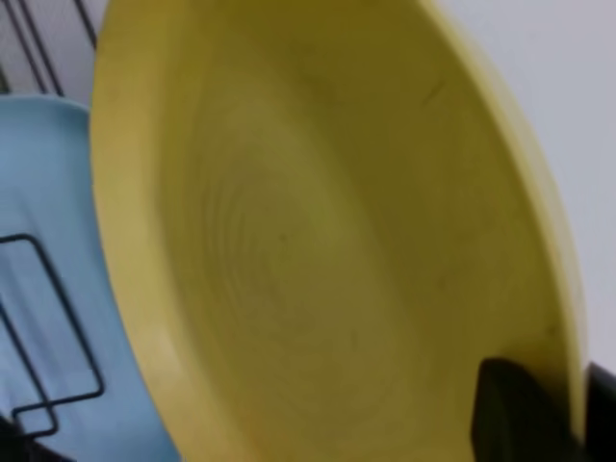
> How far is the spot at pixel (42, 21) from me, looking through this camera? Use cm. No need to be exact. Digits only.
37
